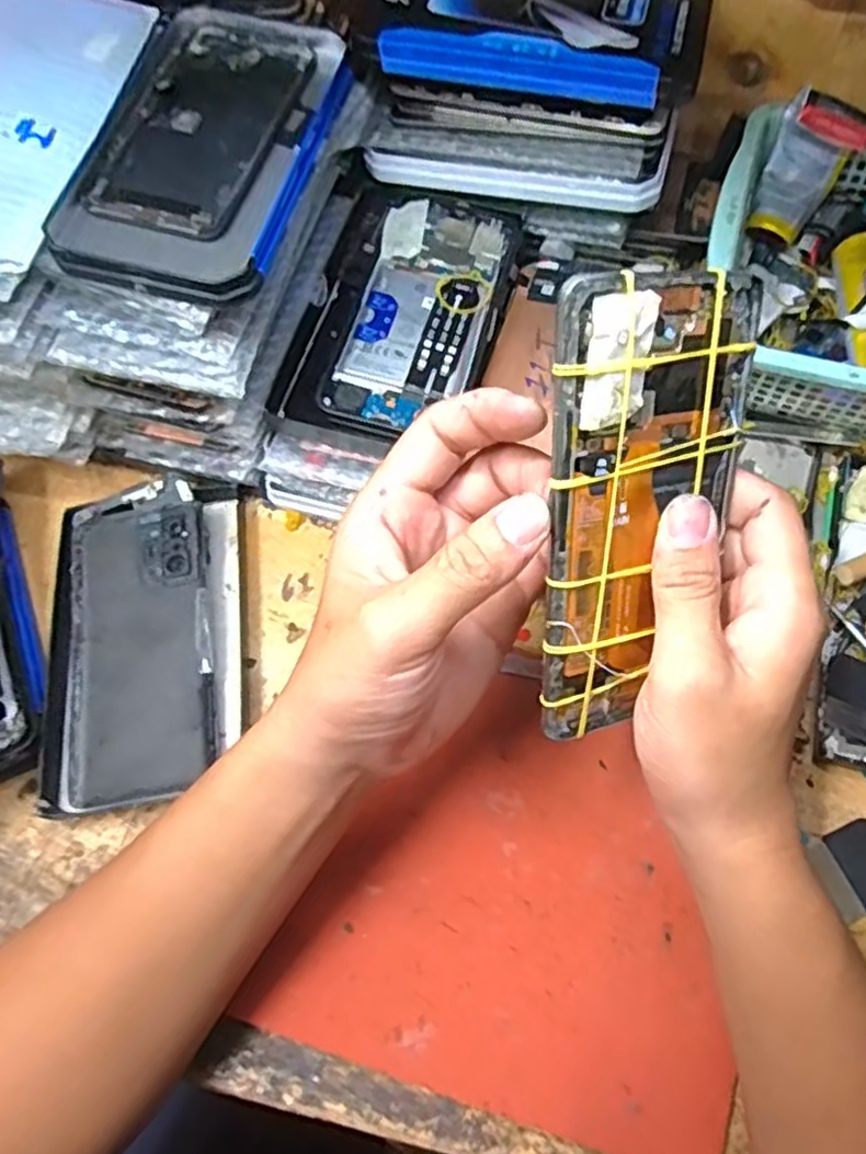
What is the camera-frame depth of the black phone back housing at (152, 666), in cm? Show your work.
Opposite edges: (142, 487), (140, 807)
True size across the view ≈ 17.3 cm
Apparent size = √((142 − 140)² + (807 − 487)²) = 320 px
Focal length ≈ 740 px
Depth = focal length × true size / apparent size = 740 × 17.3 / 320 = 40.0 cm
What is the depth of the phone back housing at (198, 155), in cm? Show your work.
Opposite edges: (256, 17), (130, 287)
True size across the view ≈ 14.6 cm
Apparent size = √((256 − 130)² + (287 − 17)²) = 298 px
Depth = focal length × true size / apparent size = 740 × 14.6 / 298 = 36.3 cm
